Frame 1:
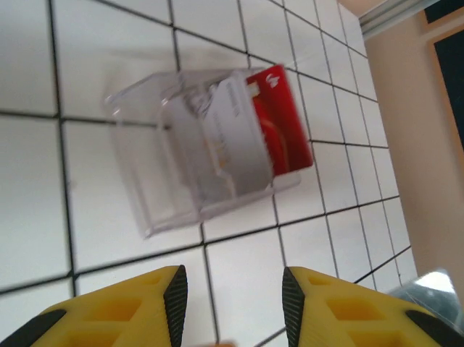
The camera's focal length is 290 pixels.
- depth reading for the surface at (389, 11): 0.611m
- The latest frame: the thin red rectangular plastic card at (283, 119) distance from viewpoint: 0.230m
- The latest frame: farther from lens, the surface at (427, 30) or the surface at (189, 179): the surface at (427, 30)
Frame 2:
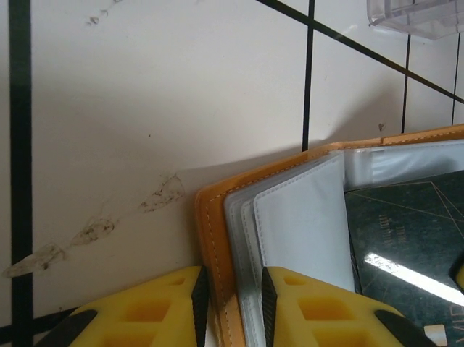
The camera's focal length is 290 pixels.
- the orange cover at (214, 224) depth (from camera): 0.088m
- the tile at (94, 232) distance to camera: 0.074m
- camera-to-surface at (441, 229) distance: 0.121m
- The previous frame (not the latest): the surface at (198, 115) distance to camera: 0.216m
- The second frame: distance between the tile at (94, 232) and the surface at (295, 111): 0.087m
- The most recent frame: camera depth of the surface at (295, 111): 0.119m
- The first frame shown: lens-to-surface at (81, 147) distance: 0.191m
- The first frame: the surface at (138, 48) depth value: 0.235m
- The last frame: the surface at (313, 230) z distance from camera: 0.109m
